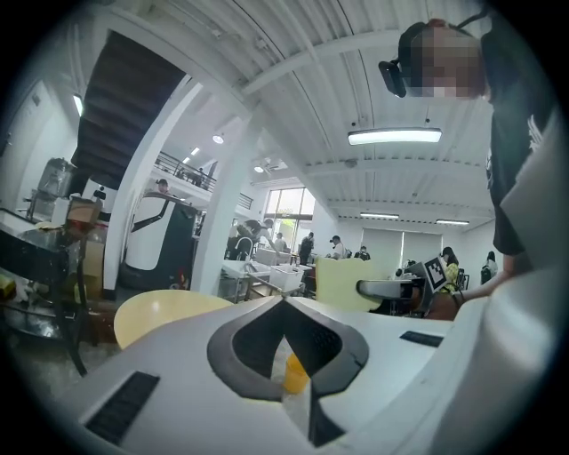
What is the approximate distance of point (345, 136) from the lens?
171.7 centimetres

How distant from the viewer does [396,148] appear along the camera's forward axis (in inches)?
62.63

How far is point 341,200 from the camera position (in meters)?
4.002

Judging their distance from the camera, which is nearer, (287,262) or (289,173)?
(287,262)

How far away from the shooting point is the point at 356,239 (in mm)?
4481

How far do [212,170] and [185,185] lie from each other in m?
2.296

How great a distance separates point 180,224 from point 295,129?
6.721ft

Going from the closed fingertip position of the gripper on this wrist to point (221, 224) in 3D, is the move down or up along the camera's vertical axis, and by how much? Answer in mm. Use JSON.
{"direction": "up", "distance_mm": 94}

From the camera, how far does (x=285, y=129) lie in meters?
1.836

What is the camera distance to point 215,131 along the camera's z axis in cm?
463.2

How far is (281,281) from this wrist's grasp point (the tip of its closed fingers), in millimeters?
1261

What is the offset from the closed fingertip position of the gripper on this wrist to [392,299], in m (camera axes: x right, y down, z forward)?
(0.194, 0.080, 0.085)

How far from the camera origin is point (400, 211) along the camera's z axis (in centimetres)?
314.0

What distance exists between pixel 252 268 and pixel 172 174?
6163mm

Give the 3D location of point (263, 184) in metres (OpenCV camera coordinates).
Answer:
(-1.080, -2.332, 6.856)

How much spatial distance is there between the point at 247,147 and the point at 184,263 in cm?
150.3

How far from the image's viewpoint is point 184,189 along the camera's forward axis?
5.227 meters

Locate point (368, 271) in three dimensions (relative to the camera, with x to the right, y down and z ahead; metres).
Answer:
(0.158, 0.081, 0.223)

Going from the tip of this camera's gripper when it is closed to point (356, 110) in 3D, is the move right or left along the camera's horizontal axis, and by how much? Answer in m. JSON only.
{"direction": "right", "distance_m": 0.906}

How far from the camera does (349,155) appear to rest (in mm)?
2102

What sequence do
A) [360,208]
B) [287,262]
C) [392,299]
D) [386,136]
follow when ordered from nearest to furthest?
[392,299] < [386,136] < [287,262] < [360,208]

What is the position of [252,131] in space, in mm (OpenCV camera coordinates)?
(-386, -1178, 1397)

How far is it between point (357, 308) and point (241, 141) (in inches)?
66.02

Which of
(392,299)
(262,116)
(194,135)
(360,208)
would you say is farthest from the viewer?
(194,135)

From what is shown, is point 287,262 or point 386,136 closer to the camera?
point 386,136

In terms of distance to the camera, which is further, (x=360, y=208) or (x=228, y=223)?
(x=360, y=208)

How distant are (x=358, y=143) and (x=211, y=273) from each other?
88.65 inches
